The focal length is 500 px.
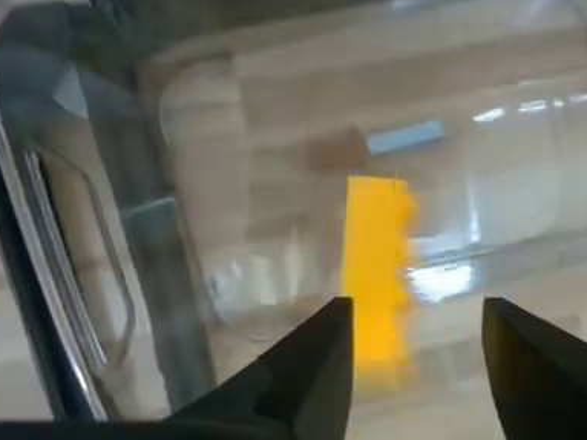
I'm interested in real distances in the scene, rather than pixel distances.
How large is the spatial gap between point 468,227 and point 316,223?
0.081 m

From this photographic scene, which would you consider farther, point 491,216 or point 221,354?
point 221,354

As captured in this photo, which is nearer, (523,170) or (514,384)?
(514,384)

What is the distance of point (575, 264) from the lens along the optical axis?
0.823ft

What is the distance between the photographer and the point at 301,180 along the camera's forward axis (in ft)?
0.849

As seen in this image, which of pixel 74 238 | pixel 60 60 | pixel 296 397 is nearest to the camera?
pixel 296 397

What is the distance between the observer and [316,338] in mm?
84

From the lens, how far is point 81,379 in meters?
0.261

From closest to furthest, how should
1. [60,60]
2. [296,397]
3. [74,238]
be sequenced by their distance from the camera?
[296,397], [60,60], [74,238]

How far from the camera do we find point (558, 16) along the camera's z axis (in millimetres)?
237

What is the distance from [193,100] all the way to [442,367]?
0.192 metres

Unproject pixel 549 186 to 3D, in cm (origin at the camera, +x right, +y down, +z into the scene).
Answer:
(13.6, -1.8, 24.7)

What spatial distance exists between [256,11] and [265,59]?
2.2 cm

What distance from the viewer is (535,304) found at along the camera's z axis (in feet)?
0.838

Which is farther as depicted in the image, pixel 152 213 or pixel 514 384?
pixel 152 213

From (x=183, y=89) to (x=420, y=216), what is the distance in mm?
136

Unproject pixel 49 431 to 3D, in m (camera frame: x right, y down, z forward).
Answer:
(-0.017, 0.015, 0.038)

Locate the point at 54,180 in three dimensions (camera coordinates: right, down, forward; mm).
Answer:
(-114, -19, 261)

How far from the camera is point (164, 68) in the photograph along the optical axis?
0.845ft

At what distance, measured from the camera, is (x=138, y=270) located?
0.867ft

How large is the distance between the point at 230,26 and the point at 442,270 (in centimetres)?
16.4

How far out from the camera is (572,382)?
62mm
